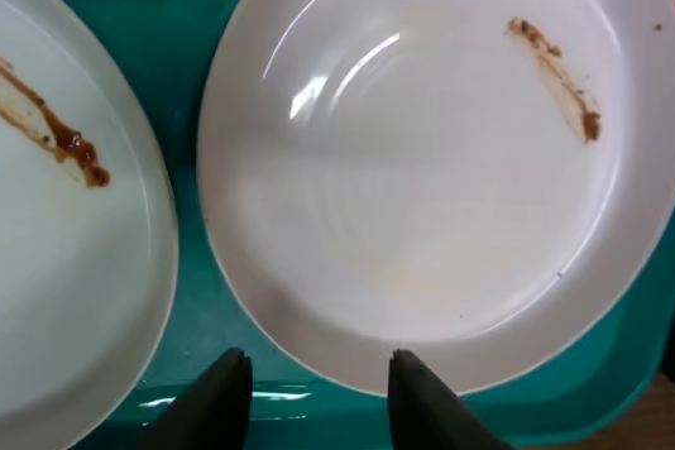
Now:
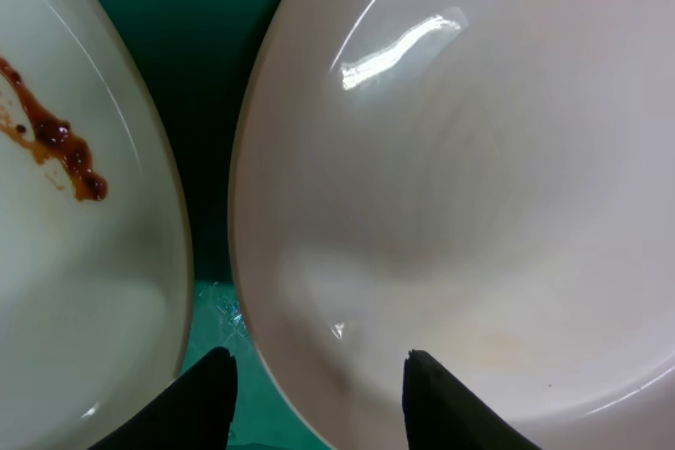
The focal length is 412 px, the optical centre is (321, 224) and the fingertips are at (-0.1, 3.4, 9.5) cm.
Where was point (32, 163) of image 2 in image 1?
[54, 163]
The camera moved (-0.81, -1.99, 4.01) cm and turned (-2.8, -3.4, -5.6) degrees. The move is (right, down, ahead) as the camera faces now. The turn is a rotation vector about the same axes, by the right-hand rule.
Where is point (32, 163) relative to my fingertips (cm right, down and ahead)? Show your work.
Match in image 1: (54, 163)
Lens distortion: small
Corrected for the turn = (54, 163) rotated by (2.8, 3.4, 5.6) degrees = (93, 121)
Disparity in x = 93 - 32 = 61 px
Pixels from centre = 93 - 321 = -228 px
Depth = (focal length * move right - pixels from centre * move ahead) / disparity = (412 * (-0.81) - (-228) * 4.01) / 61 = (-333.72 - (-914.28)) / 61 = 580.56 / 61 = 9.5 cm
Right of the camera = (x - centre x) * depth / focal length = (32 - 321) * 9.5 / 412 = -6.7 cm
Down from the camera = (y - centre y) * depth / focal length = (163 - 224) * 9.5 / 412 = -1.4 cm
Offset = (right, down, depth) - fingertips = (-6.7, -1.4, 9.5) - (-0.1, 3.4, 9.5) = (-6.6, -4.8, 0.0) cm
Would the fingertips close on that exact spot? no
